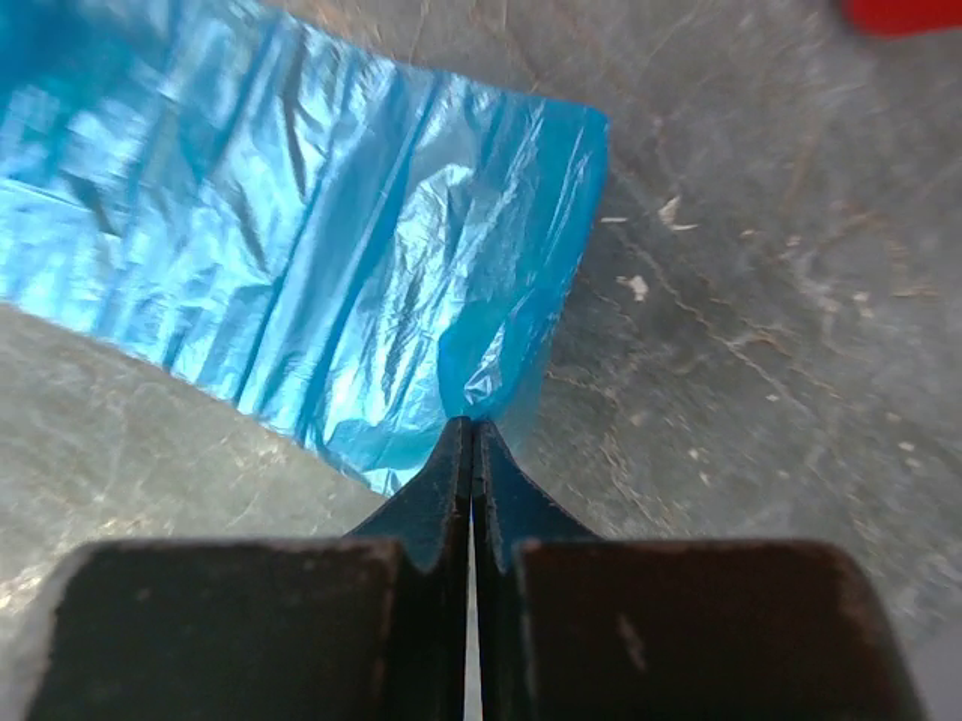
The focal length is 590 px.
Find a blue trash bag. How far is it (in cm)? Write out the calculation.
Pixel: (335, 233)
Opposite edges: (208, 392), (321, 32)
Span in the image = √((321 − 208)² + (392 − 32)²) = 377 px
Real span ≈ 11.4 cm
Depth = focal length × real span / span in the image = 590 × 11.4 / 377 = 17.8 cm
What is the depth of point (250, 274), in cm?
17.9
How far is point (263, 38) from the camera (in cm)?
16.5
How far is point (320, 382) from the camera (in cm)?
18.4
